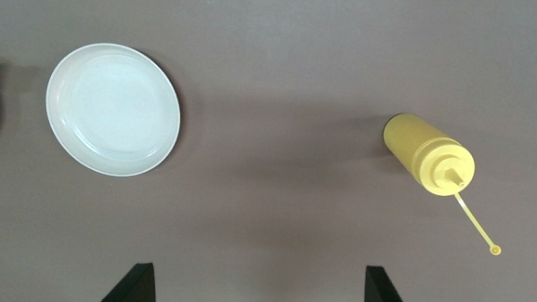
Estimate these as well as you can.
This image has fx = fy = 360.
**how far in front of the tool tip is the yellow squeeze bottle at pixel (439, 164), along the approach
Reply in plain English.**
The remaining forward travel before the fingers are even with the yellow squeeze bottle at pixel (439, 164) is 8.7 in.

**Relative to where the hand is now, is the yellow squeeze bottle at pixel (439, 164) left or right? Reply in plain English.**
To reach the yellow squeeze bottle at pixel (439, 164), the hand has to go right.

